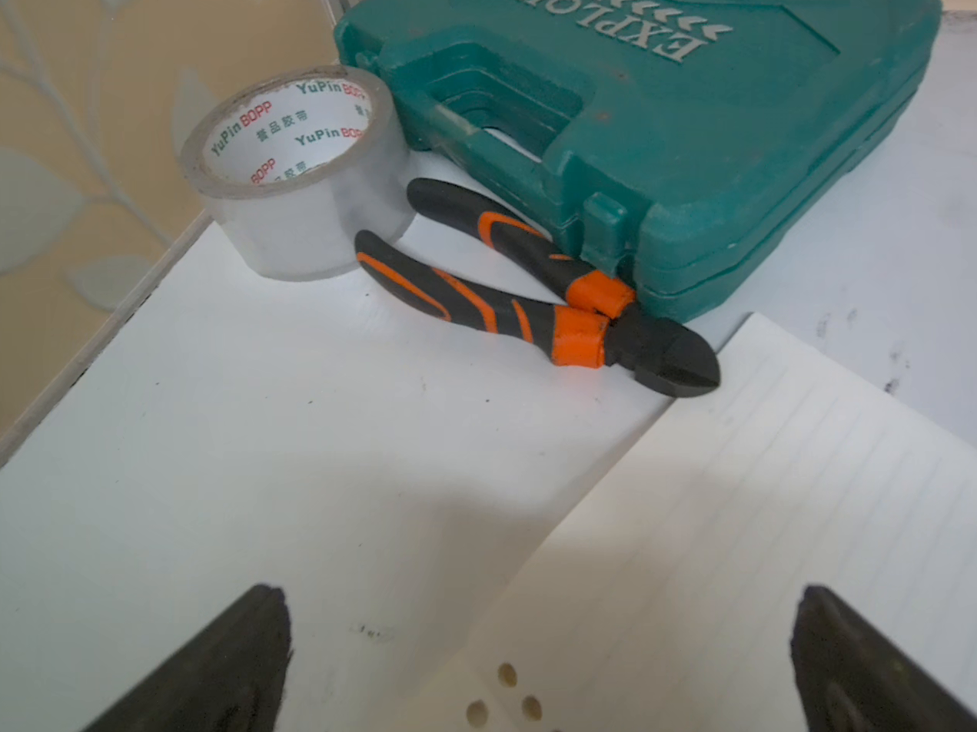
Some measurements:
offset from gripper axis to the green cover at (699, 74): 0.062 m right and 0.078 m up
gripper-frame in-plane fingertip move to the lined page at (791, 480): 0.079 m right and 0.028 m down
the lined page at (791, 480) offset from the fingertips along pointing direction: 0.061 m
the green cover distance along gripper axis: 0.161 m
